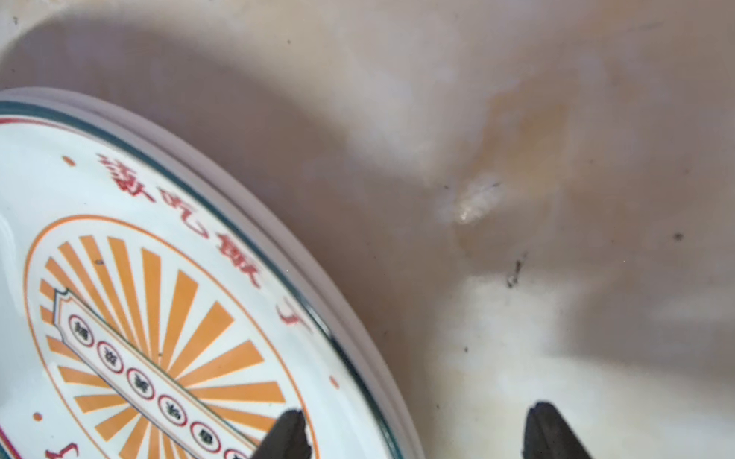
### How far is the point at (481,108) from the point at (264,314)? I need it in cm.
7.4 cm.

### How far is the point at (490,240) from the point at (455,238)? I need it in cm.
0.8 cm.

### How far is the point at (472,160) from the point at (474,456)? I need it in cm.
7.6 cm.

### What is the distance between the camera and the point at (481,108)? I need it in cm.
9.1 cm.

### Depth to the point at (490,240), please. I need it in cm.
10.4 cm.

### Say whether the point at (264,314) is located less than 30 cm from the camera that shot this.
Yes.

